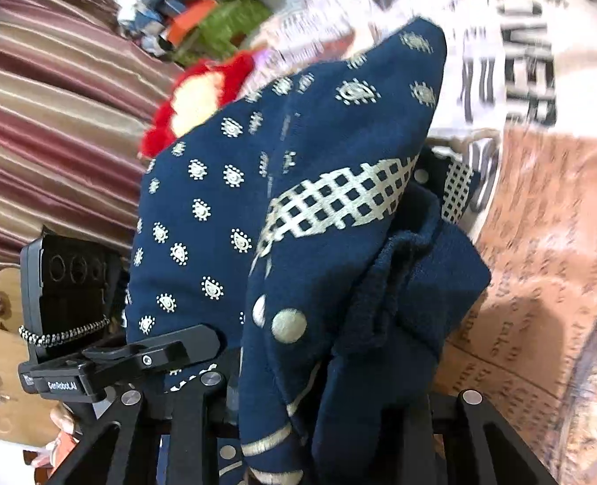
nearer the camera? the surface at (x=275, y=461) or the surface at (x=123, y=202)
=> Going with the surface at (x=275, y=461).
farther from camera: the surface at (x=476, y=369) than the red plush at (x=196, y=99)?
=> no
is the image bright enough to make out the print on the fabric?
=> Yes, it's well lit and the print shows clearly.
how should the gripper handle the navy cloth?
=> Grip a thick fold, lift slowly
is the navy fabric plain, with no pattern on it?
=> No, it has a pale print
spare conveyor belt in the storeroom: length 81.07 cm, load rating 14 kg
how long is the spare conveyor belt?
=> The spare conveyor belt is 81.07 cm long.
Check which of the surface at (x=175, y=262) and the surface at (x=87, y=134) is farther from the camera.
=> My answer is the surface at (x=87, y=134).
how about the surface at (x=346, y=274), is it farther than 5 centimeters from the camera
=> yes
